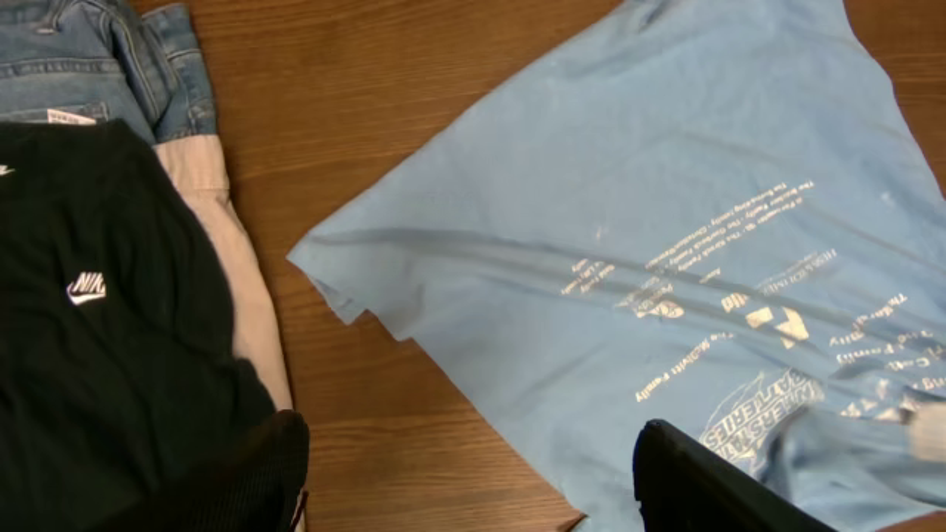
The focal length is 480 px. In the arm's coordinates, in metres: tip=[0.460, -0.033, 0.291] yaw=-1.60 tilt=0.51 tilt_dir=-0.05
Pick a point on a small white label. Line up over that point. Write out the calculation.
Small white label: at (61, 117)
Going straight down, the gripper lands at: (468, 328)
Gap right in the image ≈ -0.305 m
Gap up in the image ≈ 0.155 m
Image right, in the arm's axes = (cos(yaw), sin(yaw)) = (cos(-1.60), sin(-1.60)) = (-0.029, -1.000)
Image up, in the arm's axes = (-sin(yaw), cos(yaw)) = (1.000, -0.029)
Move = gap right × image right + gap up × image up = -0.305 × (-0.029, -1.000) + 0.155 × (1.000, -0.029) = (0.164, 0.301) m
Target = tip + move = (0.460, -0.033) + (0.164, 0.301) = (0.624, 0.268) m
Length of the move = √(0.164² + 0.301²) = 0.343 m
Lined up before moving (within 0.02 m)? 0.343 ≥ 0.02, so no
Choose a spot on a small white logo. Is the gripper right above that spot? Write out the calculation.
Small white logo: at (83, 290)
Going straight down, the gripper lands at: (468, 328)
Gap right in the image ≈ -0.274 m
Gap up in the image ≈ 0.027 m
Image right, in the arm's axes = (cos(yaw), sin(yaw)) = (cos(-1.60), sin(-1.60)) = (-0.029, -1.000)
Image up, in the arm's axes = (-sin(yaw), cos(yaw)) = (1.000, -0.029)
Move = gap right × image right + gap up × image up = -0.274 × (-0.029, -1.000) + 0.027 × (1.000, -0.029) = (0.035, 0.273) m
Target = tip + move = (0.460, -0.033) + (0.035, 0.273) = (0.495, 0.240) m
Length of the move = √(0.035² + 0.273²) = 0.275 m
Lined up (within 0.02 m)? 0.275 ≥ 0.02, so no
